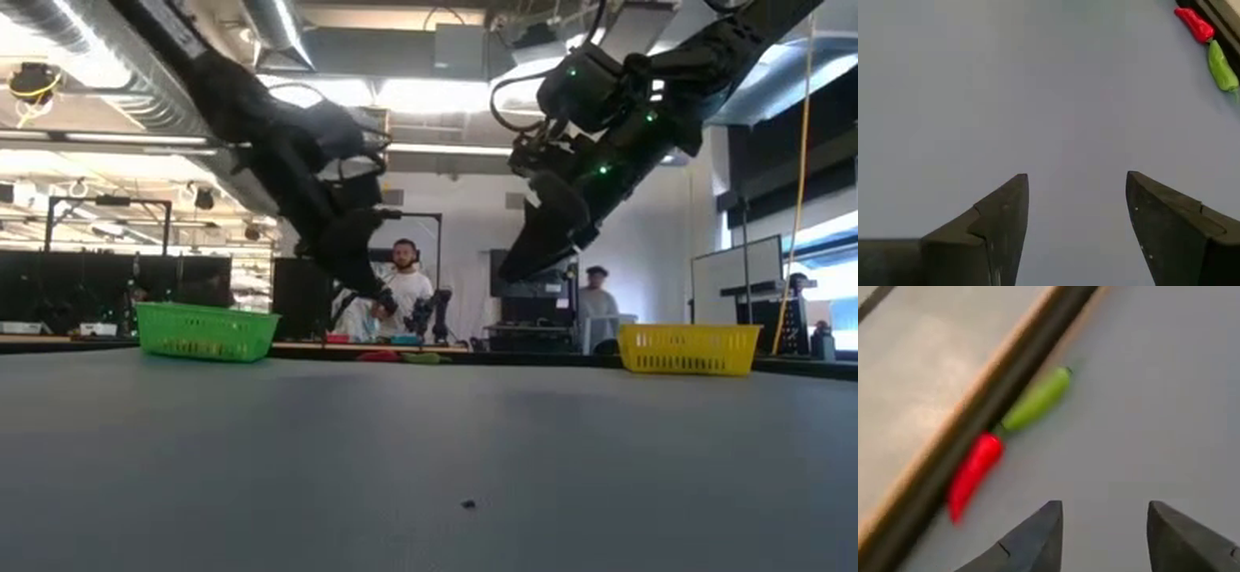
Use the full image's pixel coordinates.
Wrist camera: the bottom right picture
1. how far is the red chili at (974, 474) away from the gripper tips
Answer in metres. Digits only.
0.11
2. How far are the fingers' ends from the green chili at (1039, 399) (metres)? Digits only.
0.12
